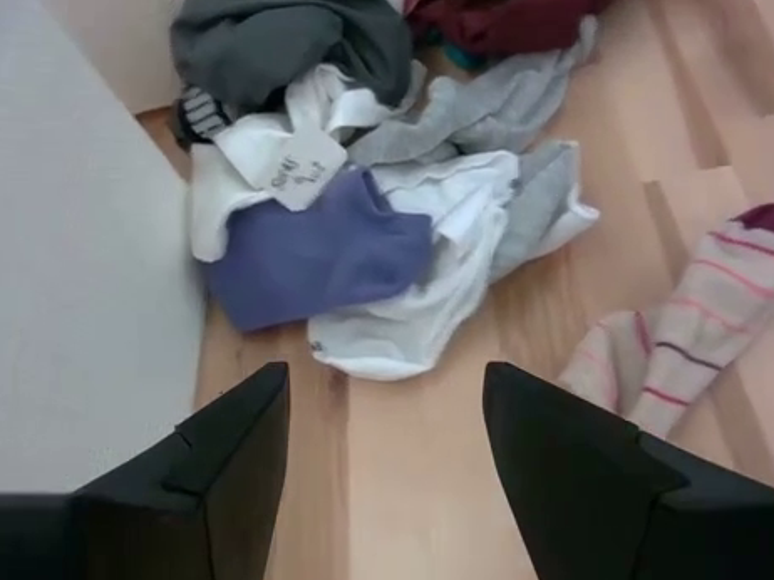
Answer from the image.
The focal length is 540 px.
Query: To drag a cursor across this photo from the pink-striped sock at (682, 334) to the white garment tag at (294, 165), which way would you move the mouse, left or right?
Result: Left.
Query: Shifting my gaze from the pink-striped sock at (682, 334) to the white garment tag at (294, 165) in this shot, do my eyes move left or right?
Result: Left.
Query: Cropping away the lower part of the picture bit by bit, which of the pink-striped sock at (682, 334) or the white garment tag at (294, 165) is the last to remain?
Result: The white garment tag.
